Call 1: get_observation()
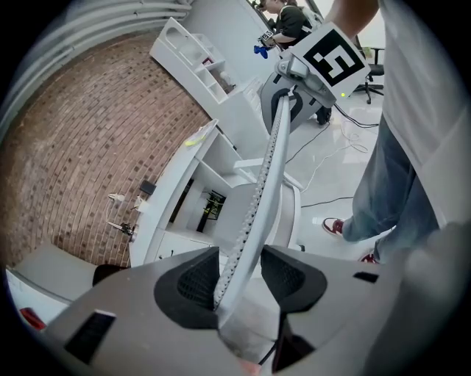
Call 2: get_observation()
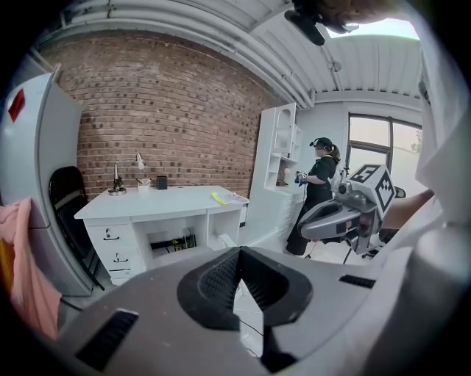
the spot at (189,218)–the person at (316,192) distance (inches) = 51
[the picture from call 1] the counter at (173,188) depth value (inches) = 23
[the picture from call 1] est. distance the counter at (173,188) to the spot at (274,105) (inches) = 25
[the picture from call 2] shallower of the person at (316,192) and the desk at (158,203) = desk
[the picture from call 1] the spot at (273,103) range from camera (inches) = 6
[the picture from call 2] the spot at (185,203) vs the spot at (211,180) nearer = spot at (185,203)
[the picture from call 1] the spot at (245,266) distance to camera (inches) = 3
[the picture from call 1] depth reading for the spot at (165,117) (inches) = 38
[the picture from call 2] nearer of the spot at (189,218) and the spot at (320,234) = spot at (320,234)
